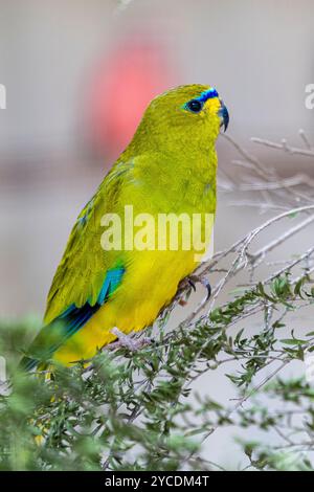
### Tell me the distance from the camera to the perched bird.
56.6 centimetres.

### How far does the camera sit from point (69, 299)?
57.4 centimetres.

### how far away is point (142, 147) from the camera in this shot
59.5 centimetres.

### distance from the perched bird near (125, 267) to point (69, 299)?
3.1 centimetres.

### need distance point (182, 216) to point (142, 147)
5.3 centimetres.

